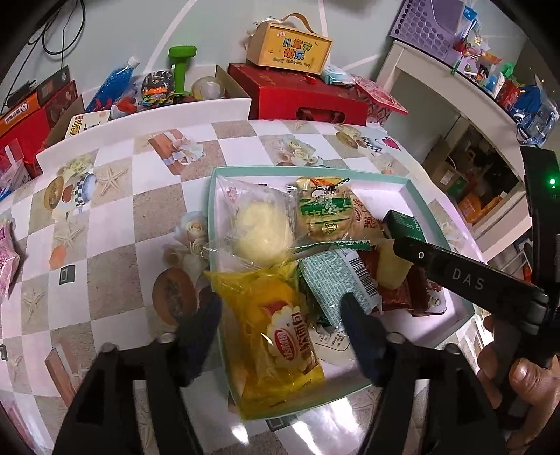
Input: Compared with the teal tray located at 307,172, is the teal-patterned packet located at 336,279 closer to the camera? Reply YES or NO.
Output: YES.
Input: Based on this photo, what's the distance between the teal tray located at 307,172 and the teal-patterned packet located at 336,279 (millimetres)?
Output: Approximately 146 mm.
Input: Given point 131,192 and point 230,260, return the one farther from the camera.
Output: Point 131,192 is deeper.
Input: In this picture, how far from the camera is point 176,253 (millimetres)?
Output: I'd estimate 184 mm.
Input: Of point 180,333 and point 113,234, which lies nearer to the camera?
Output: Should be point 180,333.
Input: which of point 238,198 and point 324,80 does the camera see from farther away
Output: The more distant is point 324,80.
